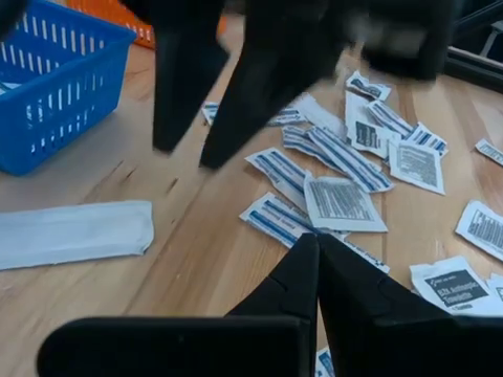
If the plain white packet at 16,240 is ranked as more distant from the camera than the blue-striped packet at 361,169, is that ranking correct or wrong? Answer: wrong
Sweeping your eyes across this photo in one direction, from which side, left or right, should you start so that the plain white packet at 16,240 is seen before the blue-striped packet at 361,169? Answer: left
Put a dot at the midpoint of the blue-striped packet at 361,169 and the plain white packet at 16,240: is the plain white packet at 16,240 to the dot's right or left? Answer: left
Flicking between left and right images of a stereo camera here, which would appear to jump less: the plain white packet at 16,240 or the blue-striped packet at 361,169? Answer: the blue-striped packet
